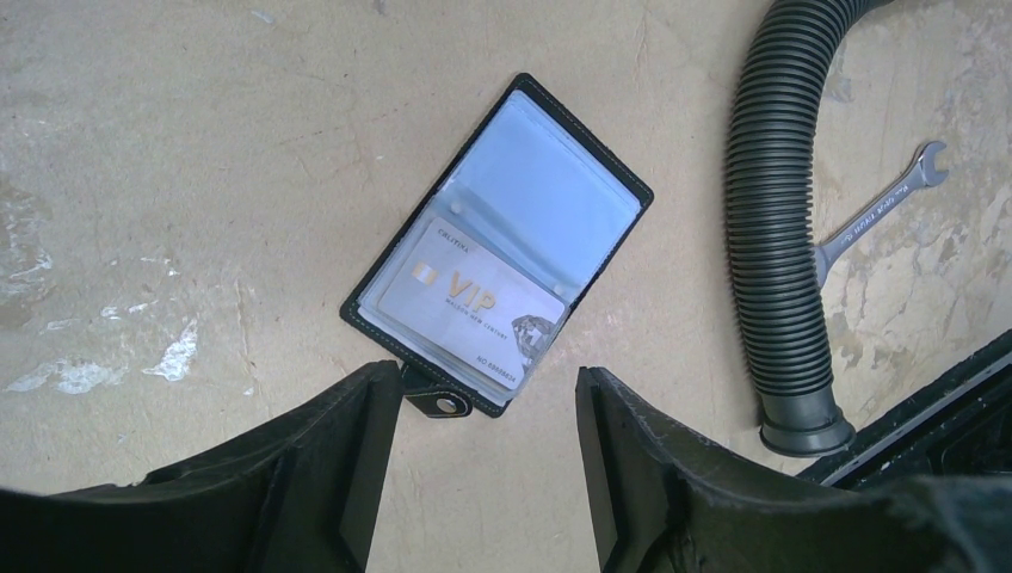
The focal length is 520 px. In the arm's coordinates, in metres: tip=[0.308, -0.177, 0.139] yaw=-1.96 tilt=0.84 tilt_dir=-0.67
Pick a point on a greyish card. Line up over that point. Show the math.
Greyish card: pixel (458, 295)
Spot straight below the gripper: (427, 327)
Offset right in the image ≈ 0.016 m
Offset up in the image ≈ 0.016 m
Image right, in the arm's axes = (cos(yaw), sin(yaw)) = (cos(-1.96), sin(-1.96)) = (-0.379, -0.925)
Image up, in the arm's axes = (-sin(yaw), cos(yaw)) = (0.925, -0.379)
Move = offset right × image right + offset up × image up = 0.016 × (-0.379, -0.925) + 0.016 × (0.925, -0.379) = (0.009, -0.021) m
Goal = tip + move = (0.308, -0.177) + (0.009, -0.021) = (0.317, -0.198) m
Distance to move = √(0.009² + (-0.021)²) = 0.023 m
Lined up to begin with (within 0.02 m)? 0.023 ≥ 0.02, so no
